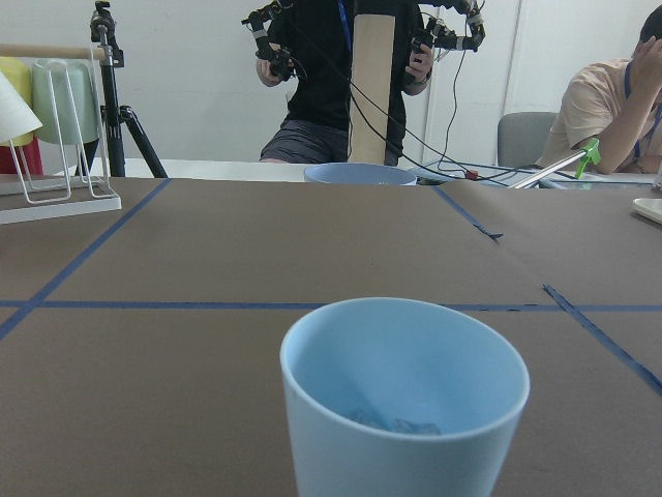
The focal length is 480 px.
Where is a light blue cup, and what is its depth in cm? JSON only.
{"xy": [373, 367], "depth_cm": 18.8}
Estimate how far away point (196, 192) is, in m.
0.65
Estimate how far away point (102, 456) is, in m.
0.22
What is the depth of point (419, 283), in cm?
41.0
